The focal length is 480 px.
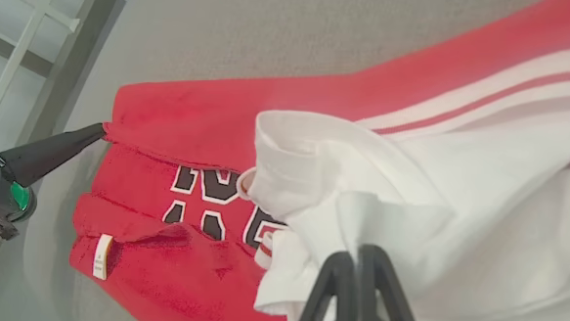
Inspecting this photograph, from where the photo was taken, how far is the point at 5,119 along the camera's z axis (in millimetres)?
2141

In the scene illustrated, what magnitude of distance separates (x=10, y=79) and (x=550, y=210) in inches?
91.63

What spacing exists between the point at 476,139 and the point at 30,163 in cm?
39.1

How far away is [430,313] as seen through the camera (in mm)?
140

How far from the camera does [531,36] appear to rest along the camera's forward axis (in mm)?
165

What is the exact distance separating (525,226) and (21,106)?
2.344m

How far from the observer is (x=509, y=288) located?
0.435 ft

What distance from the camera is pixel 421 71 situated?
202 mm

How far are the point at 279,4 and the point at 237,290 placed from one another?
7.67 inches

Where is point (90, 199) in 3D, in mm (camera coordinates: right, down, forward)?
(-171, 36, 449)

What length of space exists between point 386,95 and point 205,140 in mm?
148

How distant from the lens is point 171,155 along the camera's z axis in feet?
1.145

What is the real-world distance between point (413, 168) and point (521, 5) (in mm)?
84

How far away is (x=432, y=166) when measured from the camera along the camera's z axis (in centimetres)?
15.8

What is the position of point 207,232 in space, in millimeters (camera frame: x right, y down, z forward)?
(-45, 43, 289)

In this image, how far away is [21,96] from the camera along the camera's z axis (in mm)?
2160

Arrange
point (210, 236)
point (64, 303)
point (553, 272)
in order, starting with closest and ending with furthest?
1. point (553, 272)
2. point (210, 236)
3. point (64, 303)

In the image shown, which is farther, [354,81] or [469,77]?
[354,81]

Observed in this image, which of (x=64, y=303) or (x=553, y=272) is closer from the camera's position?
(x=553, y=272)

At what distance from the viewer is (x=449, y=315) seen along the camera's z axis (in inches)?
5.50

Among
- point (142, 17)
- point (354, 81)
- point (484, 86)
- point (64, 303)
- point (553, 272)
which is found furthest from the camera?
point (142, 17)

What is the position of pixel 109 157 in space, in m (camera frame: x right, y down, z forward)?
(-0.155, -0.001, 0.456)

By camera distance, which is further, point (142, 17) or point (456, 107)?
point (142, 17)
